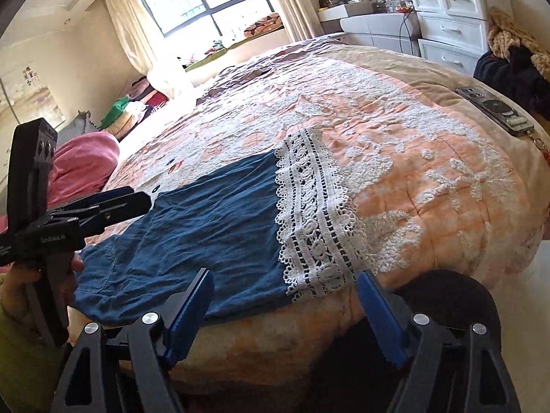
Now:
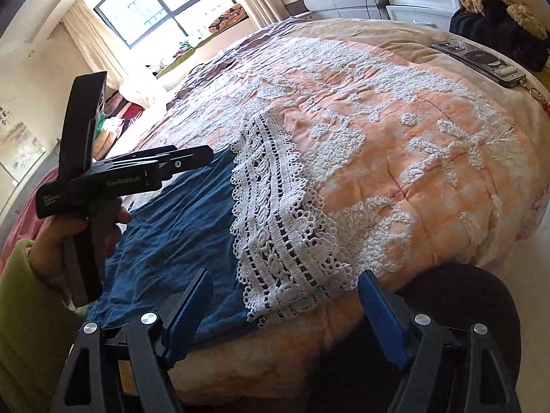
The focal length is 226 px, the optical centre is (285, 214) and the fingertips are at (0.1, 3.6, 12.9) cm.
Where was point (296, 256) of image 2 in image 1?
[338, 242]
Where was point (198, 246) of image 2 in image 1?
[239, 231]
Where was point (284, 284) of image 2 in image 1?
[324, 264]
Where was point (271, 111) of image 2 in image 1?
[315, 128]
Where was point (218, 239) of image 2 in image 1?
[259, 227]
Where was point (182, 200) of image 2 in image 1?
[222, 191]
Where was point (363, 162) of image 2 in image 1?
[389, 182]
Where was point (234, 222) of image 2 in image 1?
[278, 214]
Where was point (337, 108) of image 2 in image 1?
[370, 135]
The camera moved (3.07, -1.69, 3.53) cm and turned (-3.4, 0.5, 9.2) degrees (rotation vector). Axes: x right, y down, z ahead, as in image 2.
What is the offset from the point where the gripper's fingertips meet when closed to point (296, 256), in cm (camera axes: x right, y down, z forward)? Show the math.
In image 1: (338, 242)
Lens distortion: small
Corrected for the turn = (338, 242) rotated by (3.4, -0.5, -9.2) degrees = (338, 220)
Parallax in x = 338 - 296 = 42 px
Pixels from centre = 338 - 285 = 53 px
Depth = (focal length * move right - pixels from centre * move ahead) / parallax = (226 * 3.07 - 53 * 3.53) / 42 = (693.82 - 187.09) / 42 = 506.73 / 42 = 12.1 cm
Right of the camera = (x - centre x) * depth / focal length = (296 - 285) * 12.1 / 226 = 0.6 cm
Down from the camera = (y - centre y) * depth / focal length = (256 - 214) * 12.1 / 226 = 2.2 cm
Offset = (right, down, depth) - fingertips = (0.6, 2.2, 12.1) - (0.1, 3.6, 12.9) = (0.5, -1.4, -0.8) cm
If I closed now, would that point be between the fingertips? maybe
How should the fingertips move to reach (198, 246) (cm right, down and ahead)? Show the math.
In image 1: (239, 231)
Lens distortion: too large to triangulate
Depth ~ 18.2 cm
Right of the camera ~ -7.5 cm
Down from the camera ~ 2.8 cm
Offset = (right, down, depth) - fingertips = (-7.5, 2.8, 18.2) - (0.1, 3.6, 12.9) = (-7.6, -0.8, 5.3) cm
If I closed now, would that point be between the fingertips? no
